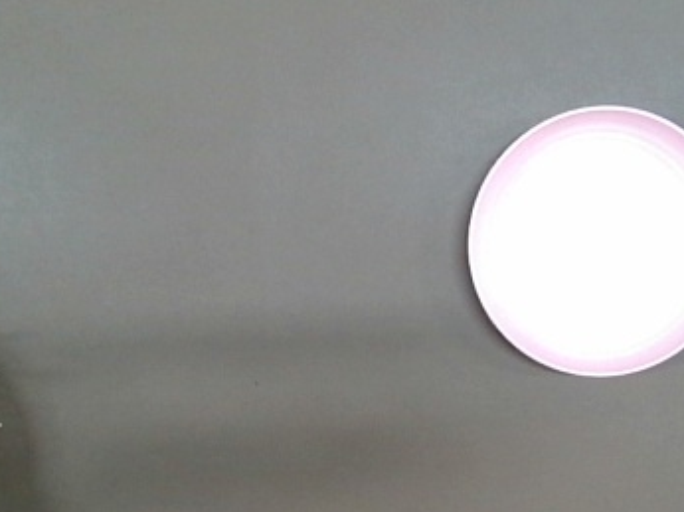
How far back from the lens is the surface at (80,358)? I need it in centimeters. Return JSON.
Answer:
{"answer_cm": 63.3}
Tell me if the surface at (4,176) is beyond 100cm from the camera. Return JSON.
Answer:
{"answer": false}
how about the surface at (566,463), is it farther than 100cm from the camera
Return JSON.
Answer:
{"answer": false}
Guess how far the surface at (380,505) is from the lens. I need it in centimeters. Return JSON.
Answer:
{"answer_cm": 59.9}
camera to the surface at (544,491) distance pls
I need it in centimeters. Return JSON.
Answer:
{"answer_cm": 57.9}
